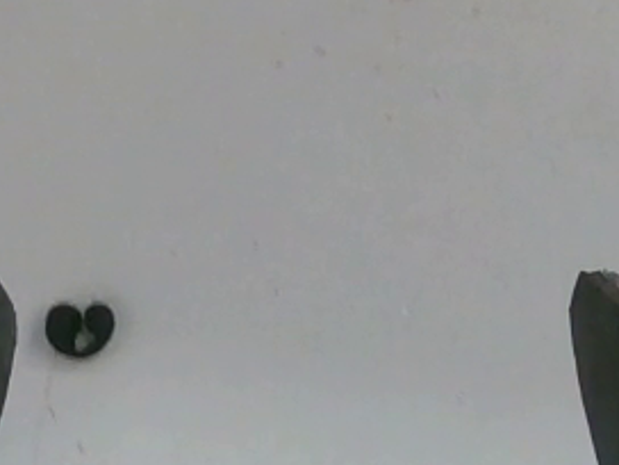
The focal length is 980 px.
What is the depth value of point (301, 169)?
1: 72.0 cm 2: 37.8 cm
2

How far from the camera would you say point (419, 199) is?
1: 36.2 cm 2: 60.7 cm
1

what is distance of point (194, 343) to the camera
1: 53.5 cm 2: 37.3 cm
2

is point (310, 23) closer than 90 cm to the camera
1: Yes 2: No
1

